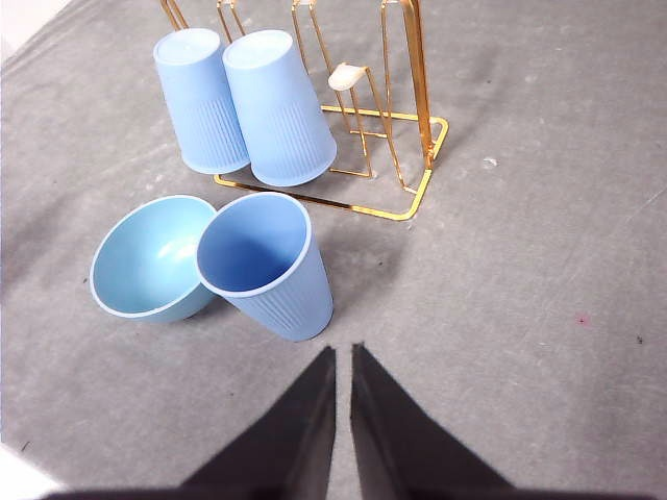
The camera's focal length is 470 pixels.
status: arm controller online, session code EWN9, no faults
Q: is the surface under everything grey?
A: yes, it's grey
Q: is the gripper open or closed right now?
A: nearly closed
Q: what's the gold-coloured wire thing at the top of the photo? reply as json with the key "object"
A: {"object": "cup rack"}
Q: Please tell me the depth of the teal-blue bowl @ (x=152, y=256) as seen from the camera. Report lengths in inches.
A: 17.5 in
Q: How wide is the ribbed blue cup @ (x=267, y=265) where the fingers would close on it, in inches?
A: 3.0 in
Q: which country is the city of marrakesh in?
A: marrakesh is in morocco.
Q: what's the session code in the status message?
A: EWN9
